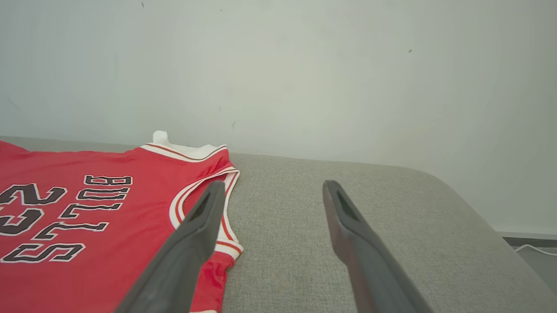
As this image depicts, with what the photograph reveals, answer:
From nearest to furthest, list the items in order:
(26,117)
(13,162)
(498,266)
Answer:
(498,266), (13,162), (26,117)

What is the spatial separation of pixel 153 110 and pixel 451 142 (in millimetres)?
744

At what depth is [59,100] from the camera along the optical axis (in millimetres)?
584

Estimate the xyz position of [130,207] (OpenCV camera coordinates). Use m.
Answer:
(-0.173, 0.059, 0.284)

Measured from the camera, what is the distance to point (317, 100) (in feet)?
1.887

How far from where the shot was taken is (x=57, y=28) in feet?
1.684

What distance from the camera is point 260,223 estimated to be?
282 mm

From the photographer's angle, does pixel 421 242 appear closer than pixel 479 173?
Yes

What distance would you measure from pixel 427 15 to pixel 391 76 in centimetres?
13.1

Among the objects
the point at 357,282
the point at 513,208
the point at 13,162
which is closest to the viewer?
the point at 357,282

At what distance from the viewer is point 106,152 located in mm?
423

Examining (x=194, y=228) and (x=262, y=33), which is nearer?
(x=194, y=228)

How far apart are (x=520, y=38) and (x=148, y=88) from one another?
829 mm

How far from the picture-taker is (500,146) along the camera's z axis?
61.5cm

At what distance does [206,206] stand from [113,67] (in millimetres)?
614

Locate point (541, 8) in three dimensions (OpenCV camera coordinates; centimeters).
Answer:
(54.7, -31.0, 47.5)

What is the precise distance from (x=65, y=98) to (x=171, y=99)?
0.856 feet

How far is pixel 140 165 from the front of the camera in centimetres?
36.9

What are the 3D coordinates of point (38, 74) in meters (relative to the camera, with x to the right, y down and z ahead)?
(-0.562, -0.193, 0.557)

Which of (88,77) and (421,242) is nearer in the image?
(421,242)

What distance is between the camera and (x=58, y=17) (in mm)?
503

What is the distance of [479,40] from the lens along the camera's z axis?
51.0cm

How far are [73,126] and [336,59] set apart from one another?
0.662 m
